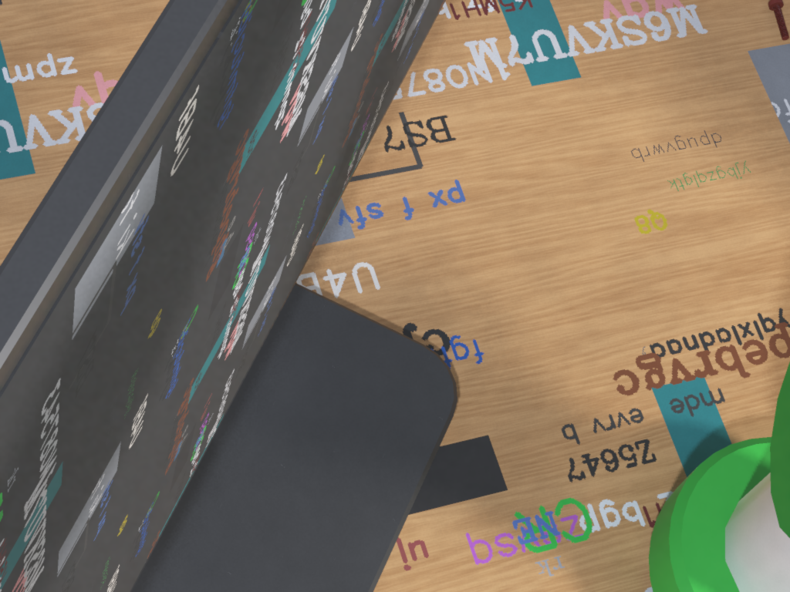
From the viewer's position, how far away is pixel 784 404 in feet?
2.136

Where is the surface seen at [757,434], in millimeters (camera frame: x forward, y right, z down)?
(796, 165, 63)

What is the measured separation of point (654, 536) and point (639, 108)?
0.225 m

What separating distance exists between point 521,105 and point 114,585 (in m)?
0.388

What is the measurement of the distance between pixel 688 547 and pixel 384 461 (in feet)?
0.434

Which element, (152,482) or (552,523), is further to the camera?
(552,523)

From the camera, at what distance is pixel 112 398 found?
0.361m

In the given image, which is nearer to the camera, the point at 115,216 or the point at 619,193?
the point at 115,216

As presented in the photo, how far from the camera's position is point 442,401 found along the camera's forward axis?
76.3cm

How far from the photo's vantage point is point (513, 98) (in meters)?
0.852

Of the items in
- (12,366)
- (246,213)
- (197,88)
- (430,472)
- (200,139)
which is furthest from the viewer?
(430,472)

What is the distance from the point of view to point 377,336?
2.528 feet

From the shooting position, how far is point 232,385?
617 mm

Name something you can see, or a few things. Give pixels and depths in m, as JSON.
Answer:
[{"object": "bolt", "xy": [779, 17], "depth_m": 0.899}]

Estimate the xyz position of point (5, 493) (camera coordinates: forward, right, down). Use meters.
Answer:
(0.295, -0.066, 0.033)

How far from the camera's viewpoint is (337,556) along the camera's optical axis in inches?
28.45

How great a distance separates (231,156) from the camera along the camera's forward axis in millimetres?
364

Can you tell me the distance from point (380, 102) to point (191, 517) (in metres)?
0.189
